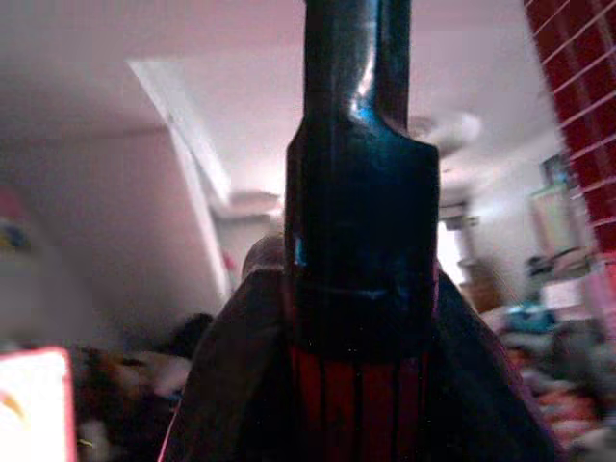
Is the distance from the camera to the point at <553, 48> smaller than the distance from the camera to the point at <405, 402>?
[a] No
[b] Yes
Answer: [a]
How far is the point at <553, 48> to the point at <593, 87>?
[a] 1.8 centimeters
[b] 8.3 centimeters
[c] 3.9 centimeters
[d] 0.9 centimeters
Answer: [b]
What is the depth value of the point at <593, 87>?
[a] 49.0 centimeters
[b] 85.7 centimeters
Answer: [a]
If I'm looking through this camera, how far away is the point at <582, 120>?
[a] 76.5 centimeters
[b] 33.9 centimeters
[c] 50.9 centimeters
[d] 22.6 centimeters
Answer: [c]
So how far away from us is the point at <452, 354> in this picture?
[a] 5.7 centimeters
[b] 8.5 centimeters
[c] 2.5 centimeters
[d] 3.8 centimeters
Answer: [a]
